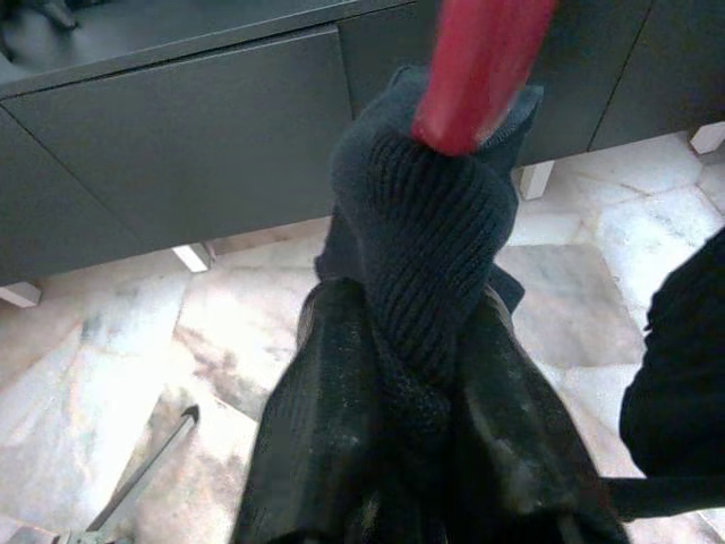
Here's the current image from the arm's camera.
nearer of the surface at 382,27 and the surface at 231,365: the surface at 382,27
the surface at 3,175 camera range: 57cm
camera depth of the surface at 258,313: 92cm
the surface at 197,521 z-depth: 75cm
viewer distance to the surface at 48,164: 57cm
